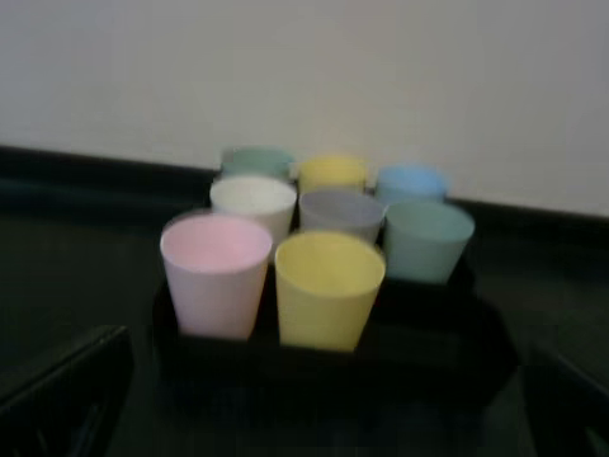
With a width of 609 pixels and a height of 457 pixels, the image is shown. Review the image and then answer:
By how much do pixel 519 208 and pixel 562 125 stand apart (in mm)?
111

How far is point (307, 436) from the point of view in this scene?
0.27 m

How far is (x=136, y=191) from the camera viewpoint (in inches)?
21.62

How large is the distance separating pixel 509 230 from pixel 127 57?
52.2cm

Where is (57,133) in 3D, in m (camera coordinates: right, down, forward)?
(-0.322, -0.123, 0.534)

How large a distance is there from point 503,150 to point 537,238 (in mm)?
133

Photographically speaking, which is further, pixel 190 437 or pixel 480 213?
pixel 480 213

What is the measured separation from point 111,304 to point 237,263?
12.3cm

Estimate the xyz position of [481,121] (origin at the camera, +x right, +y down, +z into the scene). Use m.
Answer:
(0.209, -0.127, 0.483)

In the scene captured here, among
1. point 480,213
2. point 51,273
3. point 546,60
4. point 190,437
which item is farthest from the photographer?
point 480,213

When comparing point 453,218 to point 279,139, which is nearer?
point 453,218

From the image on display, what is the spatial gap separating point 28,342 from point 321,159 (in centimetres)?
33.8

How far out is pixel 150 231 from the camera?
1.550 ft

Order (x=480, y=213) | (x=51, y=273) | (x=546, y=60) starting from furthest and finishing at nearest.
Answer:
(x=480, y=213) → (x=546, y=60) → (x=51, y=273)

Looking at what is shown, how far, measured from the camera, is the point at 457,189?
53.0 cm

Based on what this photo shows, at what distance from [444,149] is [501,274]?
6.47 inches

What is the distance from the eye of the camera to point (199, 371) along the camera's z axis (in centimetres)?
29.5

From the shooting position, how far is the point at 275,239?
37.6 centimetres

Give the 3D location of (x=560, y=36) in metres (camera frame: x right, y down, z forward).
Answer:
(0.278, -0.209, 0.440)

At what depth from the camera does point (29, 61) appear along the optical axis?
493mm

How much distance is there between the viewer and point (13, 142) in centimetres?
54.4

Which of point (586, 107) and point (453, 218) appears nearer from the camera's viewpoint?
point (453, 218)

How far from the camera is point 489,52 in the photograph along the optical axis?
0.45m
